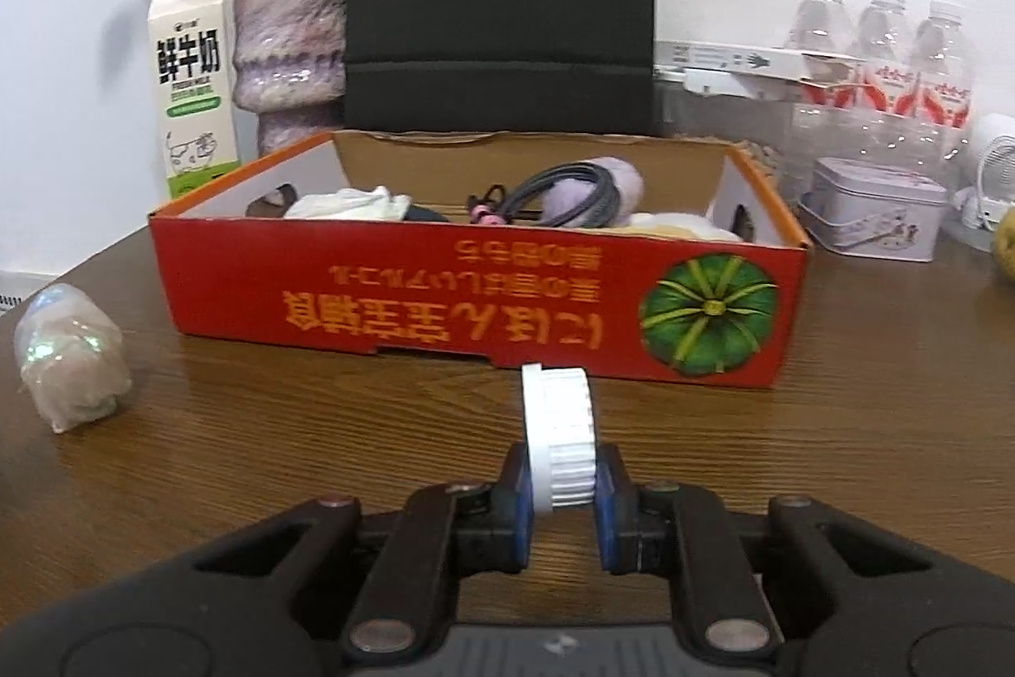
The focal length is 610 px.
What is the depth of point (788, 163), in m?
0.473
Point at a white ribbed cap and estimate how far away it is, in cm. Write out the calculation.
Location: (559, 406)
Endpoints: (555, 369), (565, 505)
Size in pixels = √((565 − 555)² + (505 − 369)²) = 136 px
Actual size ≈ 3.1 cm
Depth = focal length × actual size / size in pixels = 610 × 3.1 / 136 = 13.9 cm
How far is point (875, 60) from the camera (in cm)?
45.7
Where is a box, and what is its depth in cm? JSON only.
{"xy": [608, 304], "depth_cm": 25.4}
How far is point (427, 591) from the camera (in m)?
0.065
